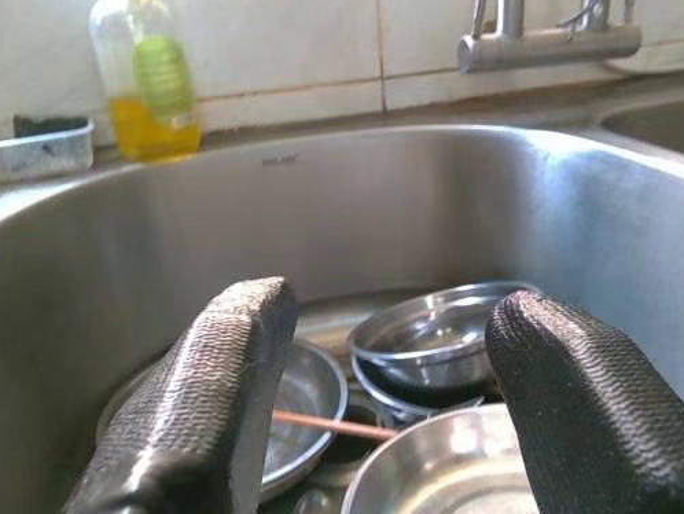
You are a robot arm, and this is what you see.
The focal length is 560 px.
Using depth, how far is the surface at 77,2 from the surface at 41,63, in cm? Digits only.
6.1
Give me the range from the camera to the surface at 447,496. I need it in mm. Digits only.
318
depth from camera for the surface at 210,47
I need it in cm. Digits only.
50.7
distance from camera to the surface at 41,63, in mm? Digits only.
479
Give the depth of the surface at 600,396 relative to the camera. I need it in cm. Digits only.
6.6
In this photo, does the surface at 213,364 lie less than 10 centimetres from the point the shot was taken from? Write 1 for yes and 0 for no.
1
